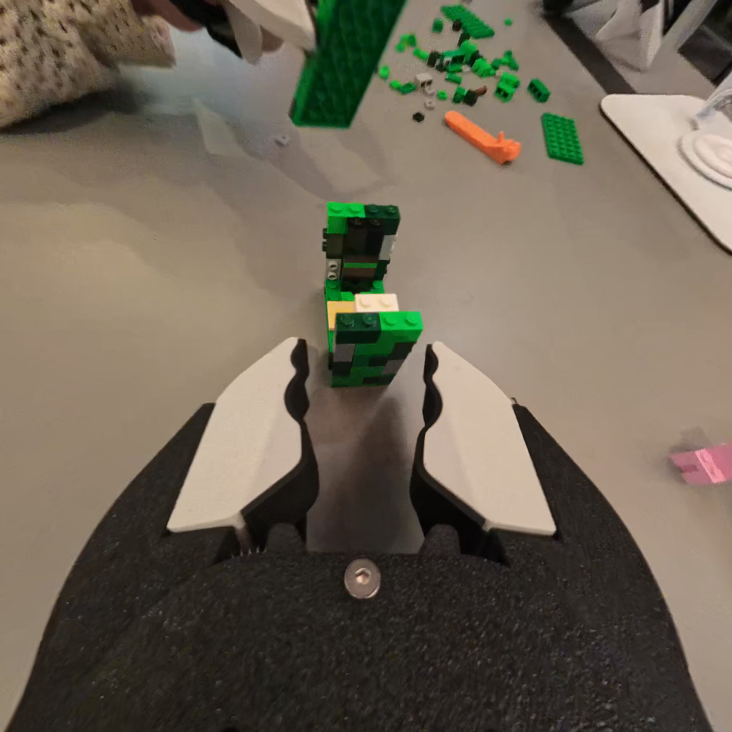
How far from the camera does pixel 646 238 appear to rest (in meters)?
0.249

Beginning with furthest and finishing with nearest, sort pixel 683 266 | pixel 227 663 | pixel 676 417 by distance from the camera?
1. pixel 683 266
2. pixel 676 417
3. pixel 227 663

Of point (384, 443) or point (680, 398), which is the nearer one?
point (384, 443)

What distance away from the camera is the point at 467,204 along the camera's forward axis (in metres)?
0.233

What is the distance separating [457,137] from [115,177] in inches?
10.23

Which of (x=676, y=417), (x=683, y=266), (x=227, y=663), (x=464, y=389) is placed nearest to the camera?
(x=227, y=663)

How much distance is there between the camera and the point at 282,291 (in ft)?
0.589

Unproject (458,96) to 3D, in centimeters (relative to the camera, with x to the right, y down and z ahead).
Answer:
(8.4, -24.6, 28.0)

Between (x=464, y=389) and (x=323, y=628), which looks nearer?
(x=323, y=628)

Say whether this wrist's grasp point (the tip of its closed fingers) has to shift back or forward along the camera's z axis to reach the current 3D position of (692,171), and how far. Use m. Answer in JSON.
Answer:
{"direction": "forward", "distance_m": 0.148}

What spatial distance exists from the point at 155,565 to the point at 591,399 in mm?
213

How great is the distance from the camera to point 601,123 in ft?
1.024

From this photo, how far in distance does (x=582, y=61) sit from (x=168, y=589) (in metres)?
0.580

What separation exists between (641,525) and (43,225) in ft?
1.178

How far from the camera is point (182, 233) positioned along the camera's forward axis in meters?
0.185

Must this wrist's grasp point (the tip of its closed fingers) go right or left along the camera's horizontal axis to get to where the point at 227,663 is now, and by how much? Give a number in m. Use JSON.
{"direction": "left", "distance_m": 0.019}

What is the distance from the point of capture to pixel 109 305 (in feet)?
0.525

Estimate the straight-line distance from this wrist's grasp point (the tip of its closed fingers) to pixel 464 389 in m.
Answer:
0.058

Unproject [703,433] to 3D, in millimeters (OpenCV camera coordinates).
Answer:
(201, 40, 183)

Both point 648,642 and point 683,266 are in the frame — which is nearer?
point 648,642

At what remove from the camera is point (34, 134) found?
0.198m

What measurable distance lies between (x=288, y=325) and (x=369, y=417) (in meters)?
0.068

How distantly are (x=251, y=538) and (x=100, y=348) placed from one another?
0.473 ft

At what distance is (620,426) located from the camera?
0.580ft

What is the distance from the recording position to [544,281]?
0.700ft

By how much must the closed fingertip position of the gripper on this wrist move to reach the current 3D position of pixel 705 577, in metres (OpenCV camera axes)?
(0.166, 0.113, 0.007)

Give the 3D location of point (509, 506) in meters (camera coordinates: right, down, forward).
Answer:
(0.030, 0.029, 0.064)
